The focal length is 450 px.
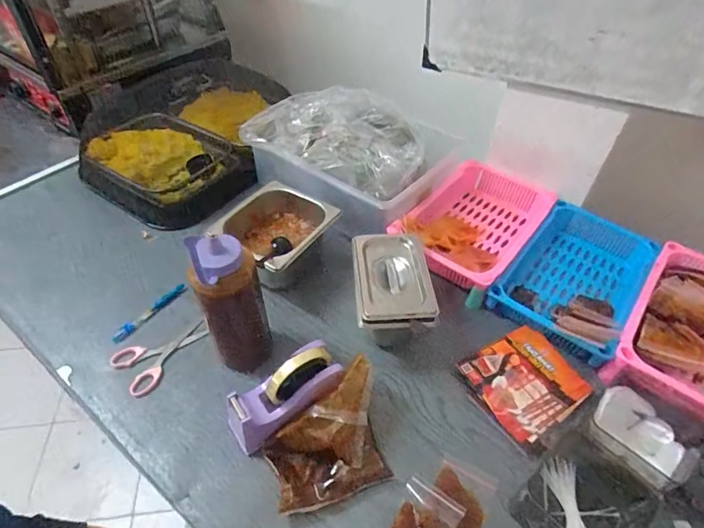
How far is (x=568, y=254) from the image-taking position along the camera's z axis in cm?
84.4

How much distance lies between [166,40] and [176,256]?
2.544 feet

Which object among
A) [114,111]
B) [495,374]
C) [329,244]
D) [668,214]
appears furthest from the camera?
[114,111]

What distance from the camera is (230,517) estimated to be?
54.6cm

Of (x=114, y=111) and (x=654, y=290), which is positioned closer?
(x=654, y=290)

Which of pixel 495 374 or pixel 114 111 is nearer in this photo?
pixel 495 374

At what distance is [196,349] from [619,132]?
768 mm

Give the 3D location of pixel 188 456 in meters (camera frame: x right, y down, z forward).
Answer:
(-0.214, 0.253, 0.587)

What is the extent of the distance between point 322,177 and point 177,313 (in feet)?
1.108

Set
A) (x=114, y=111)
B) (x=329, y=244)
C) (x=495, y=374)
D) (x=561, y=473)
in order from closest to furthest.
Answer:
(x=561, y=473), (x=495, y=374), (x=329, y=244), (x=114, y=111)

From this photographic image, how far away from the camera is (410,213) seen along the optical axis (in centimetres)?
83.2

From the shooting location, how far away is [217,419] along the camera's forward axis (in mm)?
613

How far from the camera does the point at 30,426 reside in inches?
55.71

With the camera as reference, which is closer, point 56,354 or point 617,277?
point 56,354

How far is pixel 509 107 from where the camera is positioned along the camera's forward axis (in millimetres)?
822

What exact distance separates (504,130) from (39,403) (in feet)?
5.199

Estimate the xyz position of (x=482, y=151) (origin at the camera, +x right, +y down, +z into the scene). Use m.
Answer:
(0.262, -0.227, 0.903)

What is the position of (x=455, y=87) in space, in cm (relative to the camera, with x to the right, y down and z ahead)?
(19.8, -33.7, 85.4)

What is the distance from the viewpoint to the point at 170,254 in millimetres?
846

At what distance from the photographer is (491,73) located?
2.619ft

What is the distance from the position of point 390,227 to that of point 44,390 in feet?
4.455

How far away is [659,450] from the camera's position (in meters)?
0.577

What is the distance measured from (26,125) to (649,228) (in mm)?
1458
